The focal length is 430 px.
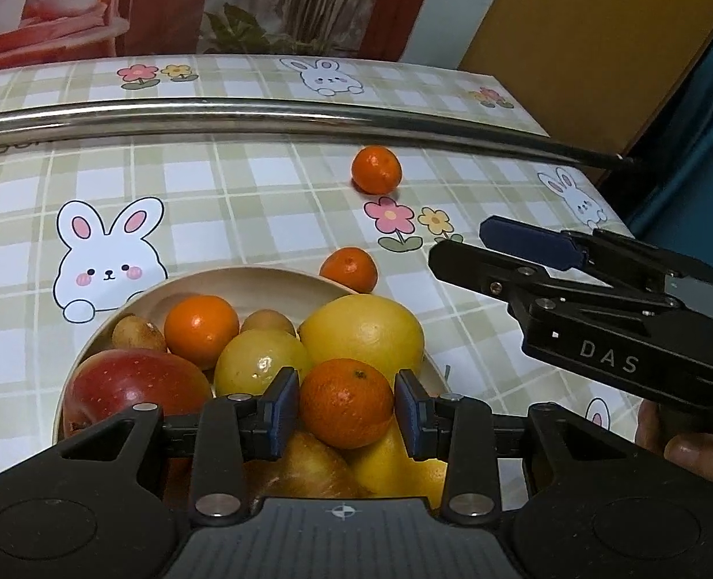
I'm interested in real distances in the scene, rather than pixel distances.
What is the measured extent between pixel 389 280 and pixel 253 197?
0.333ft

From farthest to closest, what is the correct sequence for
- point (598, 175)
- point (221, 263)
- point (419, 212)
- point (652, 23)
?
point (598, 175), point (652, 23), point (419, 212), point (221, 263)

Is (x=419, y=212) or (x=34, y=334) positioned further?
(x=419, y=212)

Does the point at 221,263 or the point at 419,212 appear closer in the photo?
the point at 221,263

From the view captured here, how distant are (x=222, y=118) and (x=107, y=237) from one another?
0.123 metres

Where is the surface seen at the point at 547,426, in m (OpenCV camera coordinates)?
(0.041, 0.030, 0.083)

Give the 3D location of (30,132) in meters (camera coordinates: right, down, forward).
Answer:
(-0.224, -0.107, 0.217)

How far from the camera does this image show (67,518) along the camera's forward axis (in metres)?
0.047

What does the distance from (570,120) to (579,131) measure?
0.071 feet

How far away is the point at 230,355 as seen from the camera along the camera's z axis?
0.156 metres

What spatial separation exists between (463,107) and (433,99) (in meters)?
0.039

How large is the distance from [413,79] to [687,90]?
42.6 cm

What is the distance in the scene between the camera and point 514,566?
0.153 feet

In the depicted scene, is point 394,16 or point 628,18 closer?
point 628,18

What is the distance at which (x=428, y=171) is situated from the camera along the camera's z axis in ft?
1.123

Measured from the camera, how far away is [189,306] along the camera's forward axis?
178 millimetres

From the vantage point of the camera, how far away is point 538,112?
0.551m

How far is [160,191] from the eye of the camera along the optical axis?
243mm

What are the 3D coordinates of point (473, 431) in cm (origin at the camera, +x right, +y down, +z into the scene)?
(2.5, 3.0, 8.5)

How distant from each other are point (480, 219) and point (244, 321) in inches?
8.09

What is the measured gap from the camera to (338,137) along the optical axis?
32.9 centimetres

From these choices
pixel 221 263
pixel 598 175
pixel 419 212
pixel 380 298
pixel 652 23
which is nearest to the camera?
pixel 380 298

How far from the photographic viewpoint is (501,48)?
0.530 m
